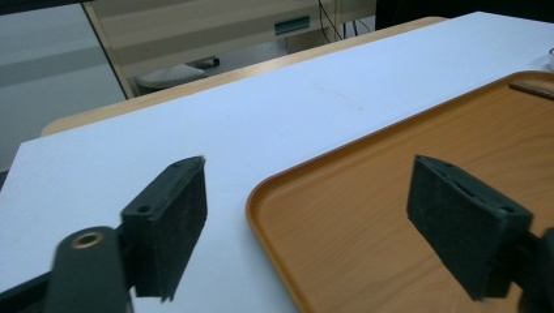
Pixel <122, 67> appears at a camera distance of 1.225 meters.
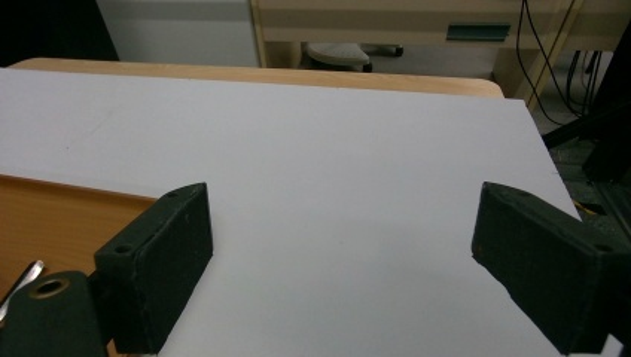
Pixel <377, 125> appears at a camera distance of 0.313 meters.
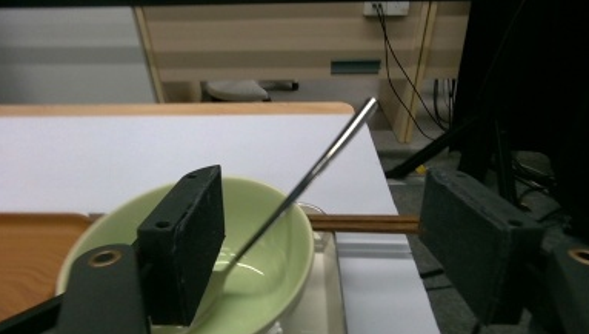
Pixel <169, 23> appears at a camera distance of 1.342 meters.
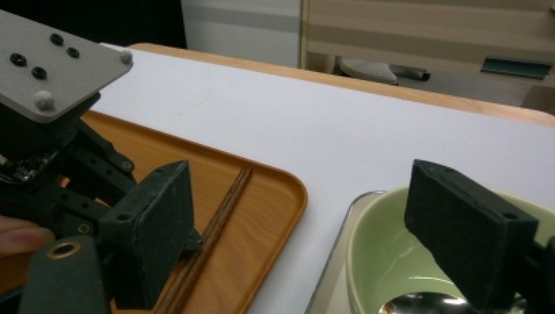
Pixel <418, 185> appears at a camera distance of 0.093 meters.
